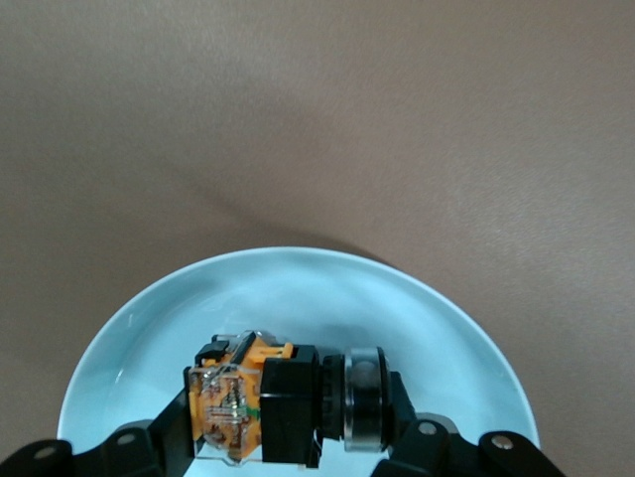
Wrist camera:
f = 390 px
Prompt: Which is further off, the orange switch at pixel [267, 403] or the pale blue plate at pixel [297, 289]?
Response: pale blue plate

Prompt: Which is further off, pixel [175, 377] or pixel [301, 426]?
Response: pixel [175, 377]

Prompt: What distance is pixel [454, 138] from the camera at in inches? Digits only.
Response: 5.5

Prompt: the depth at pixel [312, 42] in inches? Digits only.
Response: 5.4

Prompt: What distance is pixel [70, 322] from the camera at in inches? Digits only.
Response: 6.3

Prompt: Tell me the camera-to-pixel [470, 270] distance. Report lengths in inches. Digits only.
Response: 5.8

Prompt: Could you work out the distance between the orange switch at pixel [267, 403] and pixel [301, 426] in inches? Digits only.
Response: 0.5

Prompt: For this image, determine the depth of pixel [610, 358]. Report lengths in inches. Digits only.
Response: 6.0

